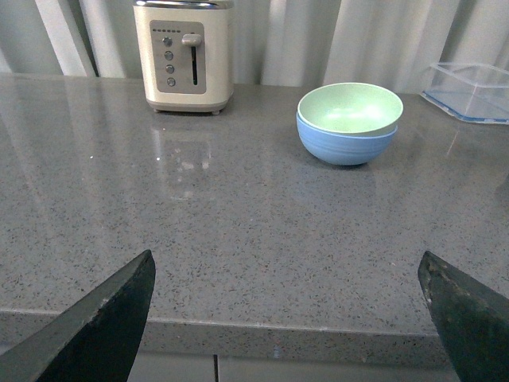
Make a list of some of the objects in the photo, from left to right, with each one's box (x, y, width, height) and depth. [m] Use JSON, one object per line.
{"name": "cream toaster", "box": [134, 0, 99, 114], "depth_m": 0.497}
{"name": "light green bowl", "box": [297, 83, 106, 53], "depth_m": 0.466}
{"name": "blue bowl", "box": [297, 113, 101, 53], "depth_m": 0.397}
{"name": "clear plastic container", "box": [422, 62, 87, 62], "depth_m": 0.611}

